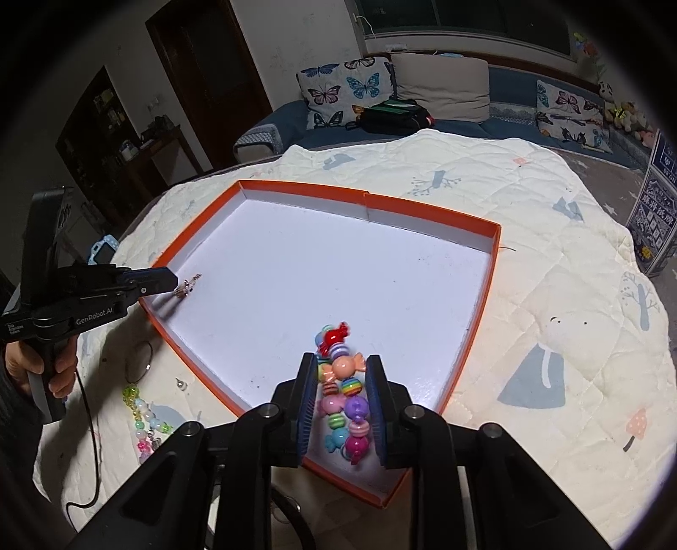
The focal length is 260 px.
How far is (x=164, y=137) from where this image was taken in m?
1.66

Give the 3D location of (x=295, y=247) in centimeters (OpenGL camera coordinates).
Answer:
(-4.1, 4.1, -23.1)

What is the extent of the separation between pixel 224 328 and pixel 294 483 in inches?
5.16

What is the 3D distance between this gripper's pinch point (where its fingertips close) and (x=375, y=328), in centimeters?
4.5

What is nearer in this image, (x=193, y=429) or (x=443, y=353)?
(x=193, y=429)

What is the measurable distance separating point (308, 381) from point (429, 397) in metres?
0.08

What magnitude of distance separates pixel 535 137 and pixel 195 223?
5.519 ft

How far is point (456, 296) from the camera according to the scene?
165 mm

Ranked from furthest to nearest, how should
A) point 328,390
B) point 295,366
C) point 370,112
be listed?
point 370,112 → point 295,366 → point 328,390

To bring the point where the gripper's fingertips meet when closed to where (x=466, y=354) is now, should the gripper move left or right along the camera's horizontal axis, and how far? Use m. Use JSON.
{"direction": "right", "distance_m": 0.061}

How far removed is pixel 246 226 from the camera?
0.895 ft

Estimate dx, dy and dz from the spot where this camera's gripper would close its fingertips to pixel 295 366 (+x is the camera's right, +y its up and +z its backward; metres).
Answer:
(-0.031, -0.012, -0.034)

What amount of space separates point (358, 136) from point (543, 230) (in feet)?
4.37

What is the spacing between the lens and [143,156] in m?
1.50

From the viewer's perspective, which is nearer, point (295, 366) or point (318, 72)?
point (295, 366)

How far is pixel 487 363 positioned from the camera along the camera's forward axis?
5.18 inches

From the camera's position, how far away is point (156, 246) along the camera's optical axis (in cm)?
32.5

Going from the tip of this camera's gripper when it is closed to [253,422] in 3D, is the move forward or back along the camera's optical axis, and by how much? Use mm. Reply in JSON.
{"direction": "back", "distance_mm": 60}

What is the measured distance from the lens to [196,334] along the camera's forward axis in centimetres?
19.9

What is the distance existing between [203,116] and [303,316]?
2603 mm

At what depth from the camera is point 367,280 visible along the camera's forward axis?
0.19 meters

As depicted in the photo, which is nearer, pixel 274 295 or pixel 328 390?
pixel 328 390

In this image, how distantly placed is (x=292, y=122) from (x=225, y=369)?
1571mm

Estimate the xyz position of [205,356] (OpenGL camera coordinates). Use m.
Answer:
(-0.108, -0.051, -0.184)

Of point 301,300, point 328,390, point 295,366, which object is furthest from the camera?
point 301,300

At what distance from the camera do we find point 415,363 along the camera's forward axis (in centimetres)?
14.6

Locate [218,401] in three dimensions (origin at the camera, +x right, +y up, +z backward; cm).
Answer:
(-8.7, -7.8, -16.0)
